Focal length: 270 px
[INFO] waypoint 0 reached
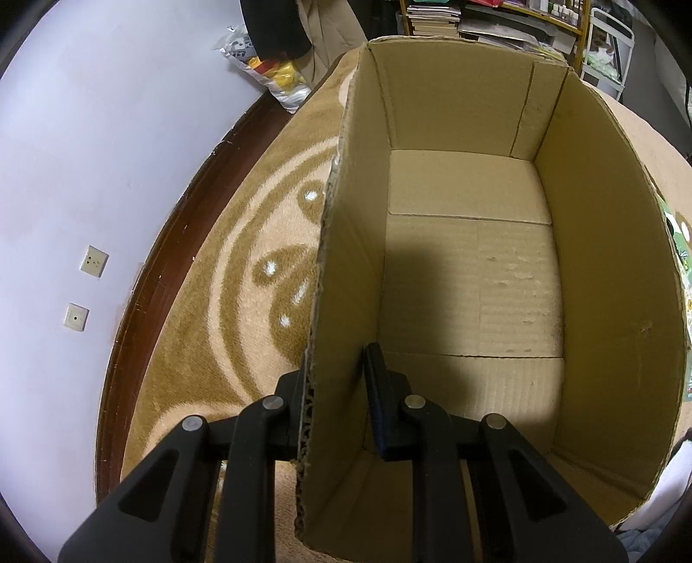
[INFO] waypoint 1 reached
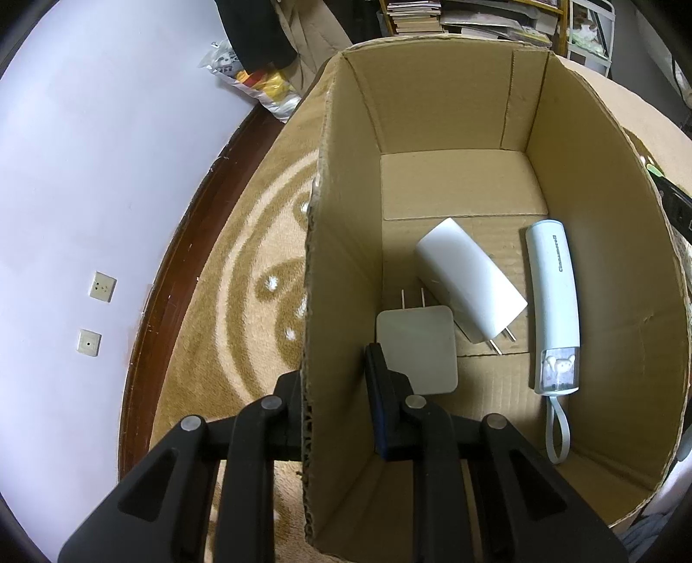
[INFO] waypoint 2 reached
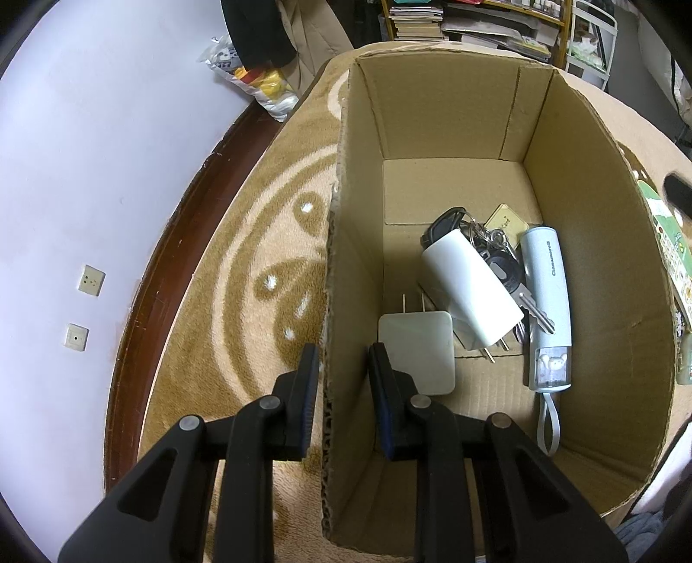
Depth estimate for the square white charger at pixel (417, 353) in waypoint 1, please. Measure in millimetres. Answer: 138 mm
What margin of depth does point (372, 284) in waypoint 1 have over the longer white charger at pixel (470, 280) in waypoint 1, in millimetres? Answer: 32 mm
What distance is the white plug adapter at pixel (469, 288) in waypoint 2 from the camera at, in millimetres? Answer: 124 mm
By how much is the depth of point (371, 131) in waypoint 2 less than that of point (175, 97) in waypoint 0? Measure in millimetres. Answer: 453 mm
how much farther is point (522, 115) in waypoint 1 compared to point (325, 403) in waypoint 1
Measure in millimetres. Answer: 60 mm
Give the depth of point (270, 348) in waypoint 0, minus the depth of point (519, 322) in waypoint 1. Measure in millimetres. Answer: 58 mm
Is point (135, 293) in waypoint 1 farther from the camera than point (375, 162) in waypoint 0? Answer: yes
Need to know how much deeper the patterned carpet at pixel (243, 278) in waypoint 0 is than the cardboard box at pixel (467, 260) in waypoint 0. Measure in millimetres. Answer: 58 mm
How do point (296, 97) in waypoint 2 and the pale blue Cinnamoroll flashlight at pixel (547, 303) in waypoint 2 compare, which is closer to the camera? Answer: the pale blue Cinnamoroll flashlight at pixel (547, 303) in waypoint 2
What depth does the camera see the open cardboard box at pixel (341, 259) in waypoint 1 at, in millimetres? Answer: 103 mm
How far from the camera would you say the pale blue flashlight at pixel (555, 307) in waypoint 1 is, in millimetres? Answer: 119 mm
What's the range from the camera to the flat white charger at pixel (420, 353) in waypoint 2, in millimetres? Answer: 144 mm
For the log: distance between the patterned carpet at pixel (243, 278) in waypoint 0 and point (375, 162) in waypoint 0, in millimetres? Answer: 152 mm
